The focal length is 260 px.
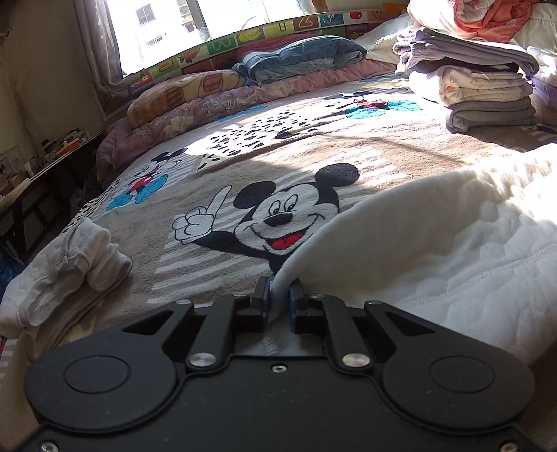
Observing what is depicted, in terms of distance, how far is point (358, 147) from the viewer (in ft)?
1.168

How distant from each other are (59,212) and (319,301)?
193.9 centimetres

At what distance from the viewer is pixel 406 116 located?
42.3 cm

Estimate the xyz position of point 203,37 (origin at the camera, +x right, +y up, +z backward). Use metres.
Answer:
(-0.465, 1.136, -1.231)

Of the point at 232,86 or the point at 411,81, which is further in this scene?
the point at 232,86

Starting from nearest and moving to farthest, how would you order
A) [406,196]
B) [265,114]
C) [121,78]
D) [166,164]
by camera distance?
1. [406,196]
2. [166,164]
3. [265,114]
4. [121,78]

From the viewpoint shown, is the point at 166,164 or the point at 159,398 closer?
the point at 159,398

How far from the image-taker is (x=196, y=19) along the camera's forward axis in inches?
46.17

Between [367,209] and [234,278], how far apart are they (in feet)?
0.421

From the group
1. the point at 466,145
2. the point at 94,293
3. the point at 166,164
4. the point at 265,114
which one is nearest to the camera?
the point at 94,293

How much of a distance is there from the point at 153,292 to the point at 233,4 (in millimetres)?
1703

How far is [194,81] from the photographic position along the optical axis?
39.76 inches

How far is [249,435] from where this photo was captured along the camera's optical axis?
38mm

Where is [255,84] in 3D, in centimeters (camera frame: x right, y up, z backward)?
(-10.3, 59.1, -98.8)

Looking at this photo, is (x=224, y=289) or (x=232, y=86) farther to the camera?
(x=232, y=86)

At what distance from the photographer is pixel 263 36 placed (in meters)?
1.199

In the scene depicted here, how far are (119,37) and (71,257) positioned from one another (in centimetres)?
155.4

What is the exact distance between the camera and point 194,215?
0.341 metres

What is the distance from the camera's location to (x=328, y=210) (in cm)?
25.1

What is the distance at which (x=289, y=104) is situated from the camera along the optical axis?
808 millimetres

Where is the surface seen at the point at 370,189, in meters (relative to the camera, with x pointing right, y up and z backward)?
(0.097, 0.037, -0.263)

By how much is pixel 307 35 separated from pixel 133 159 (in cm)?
113.4

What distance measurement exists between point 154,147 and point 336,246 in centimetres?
103.1
